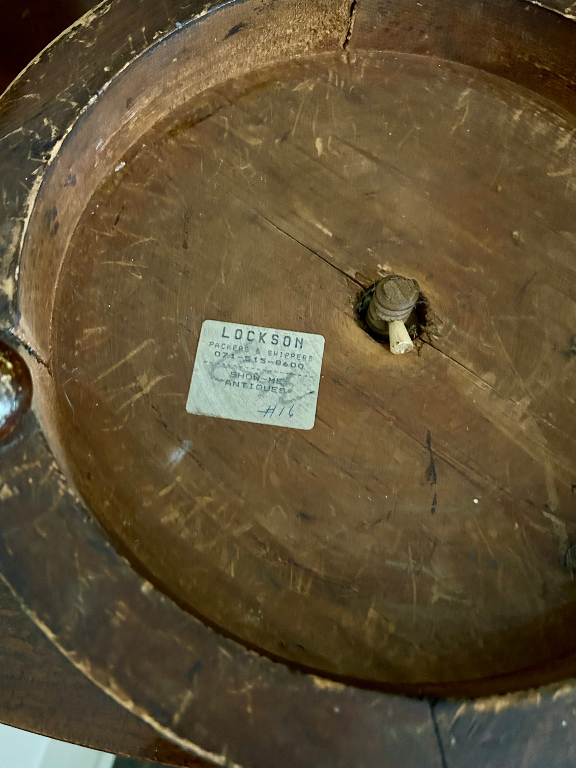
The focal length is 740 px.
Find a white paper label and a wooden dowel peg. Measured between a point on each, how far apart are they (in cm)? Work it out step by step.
White paper label: at (256, 374), depth ≈ 30.0 cm
Wooden dowel peg: at (393, 310), depth ≈ 28.7 cm
Gap in the image plane ≈ 5.9 cm
Depth gap = 30.0 − 28.7 = 1.3 cm
Total distance = √(gap in the image plane² + depth gap²) = √(5.9² + 1.3²) = 6.0 cm
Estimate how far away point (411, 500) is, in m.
0.284
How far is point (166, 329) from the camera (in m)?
0.300
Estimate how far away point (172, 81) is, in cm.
31.8
